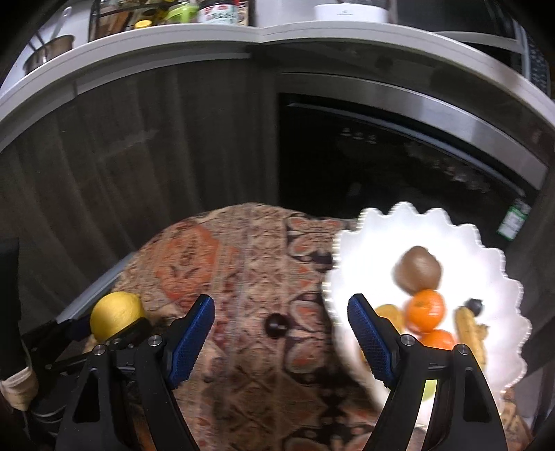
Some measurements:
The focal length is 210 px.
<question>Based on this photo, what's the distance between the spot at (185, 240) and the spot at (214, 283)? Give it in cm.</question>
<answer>9.8</answer>
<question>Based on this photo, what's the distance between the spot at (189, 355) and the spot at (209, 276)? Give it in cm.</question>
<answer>18.9</answer>
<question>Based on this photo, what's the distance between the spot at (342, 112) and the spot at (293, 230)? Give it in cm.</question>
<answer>25.9</answer>
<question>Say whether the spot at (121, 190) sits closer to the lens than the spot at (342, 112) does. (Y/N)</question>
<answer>Y</answer>
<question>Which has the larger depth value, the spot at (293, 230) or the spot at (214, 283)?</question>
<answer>spot at (293, 230)</answer>
